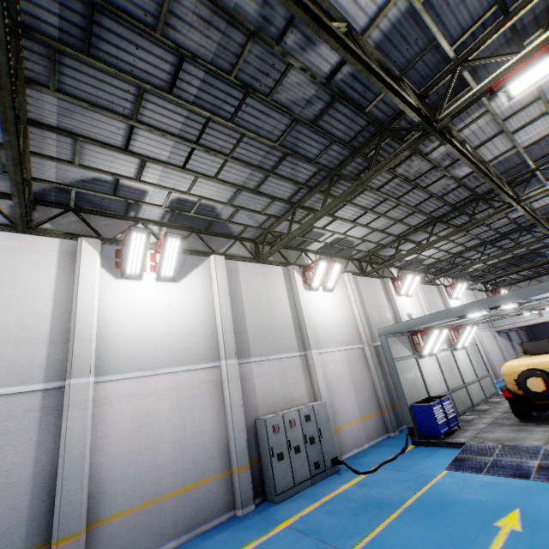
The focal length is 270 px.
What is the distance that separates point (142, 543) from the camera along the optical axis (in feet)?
20.8

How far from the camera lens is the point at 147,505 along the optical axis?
261 inches

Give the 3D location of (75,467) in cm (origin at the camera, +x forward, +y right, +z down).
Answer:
(600, -434, 423)

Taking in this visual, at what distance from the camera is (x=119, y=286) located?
819 cm

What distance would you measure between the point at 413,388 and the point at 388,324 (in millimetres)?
4796

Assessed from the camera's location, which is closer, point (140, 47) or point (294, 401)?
point (140, 47)

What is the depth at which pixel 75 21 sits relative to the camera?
14.6ft

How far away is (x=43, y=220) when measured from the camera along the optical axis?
25.4 ft

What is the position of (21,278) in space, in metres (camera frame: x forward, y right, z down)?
(6.90, -6.37, 0.10)

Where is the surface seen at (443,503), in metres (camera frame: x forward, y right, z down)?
(6.25, 3.84, 5.22)

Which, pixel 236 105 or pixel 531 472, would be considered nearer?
pixel 236 105

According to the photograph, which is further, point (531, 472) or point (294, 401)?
point (294, 401)

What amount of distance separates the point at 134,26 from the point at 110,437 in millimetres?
8589

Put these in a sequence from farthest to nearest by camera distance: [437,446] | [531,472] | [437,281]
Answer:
1. [437,281]
2. [437,446]
3. [531,472]

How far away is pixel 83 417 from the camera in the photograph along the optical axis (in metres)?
6.40

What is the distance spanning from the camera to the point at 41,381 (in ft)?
21.0

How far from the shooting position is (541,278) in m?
32.4

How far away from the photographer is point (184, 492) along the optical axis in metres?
7.16

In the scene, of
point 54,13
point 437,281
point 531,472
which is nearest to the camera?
point 54,13

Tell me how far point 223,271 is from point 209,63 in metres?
6.40

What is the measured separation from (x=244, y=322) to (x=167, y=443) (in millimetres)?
4344

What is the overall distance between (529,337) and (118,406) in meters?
43.1

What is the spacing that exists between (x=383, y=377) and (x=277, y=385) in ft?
22.0
